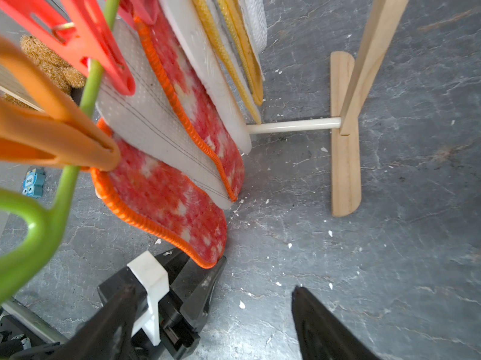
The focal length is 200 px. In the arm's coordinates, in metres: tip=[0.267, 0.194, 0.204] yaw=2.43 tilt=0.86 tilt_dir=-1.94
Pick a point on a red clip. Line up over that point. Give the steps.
Red clip: pixel (96, 46)
Going straight down, the gripper lands at: (271, 270)
Offset right in the image ≈ -0.029 m
Offset up in the image ≈ 0.089 m
Image right, in the arm's axes = (cos(yaw), sin(yaw)) = (cos(2.43), sin(2.43)) = (-0.757, 0.653)
Image up, in the arm's axes = (-sin(yaw), cos(yaw)) = (-0.653, -0.757)
Move = offset right × image right + offset up × image up = -0.029 × (-0.757, 0.653) + 0.089 × (-0.653, -0.757) = (-0.036, -0.086) m
Target = tip + move = (0.267, 0.194) + (-0.036, -0.086) = (0.231, 0.108) m
Length of the move = √((-0.036)² + (-0.086)²) = 0.093 m
Lined up before moving (within 0.02 m)? 0.093 ≥ 0.02, so no
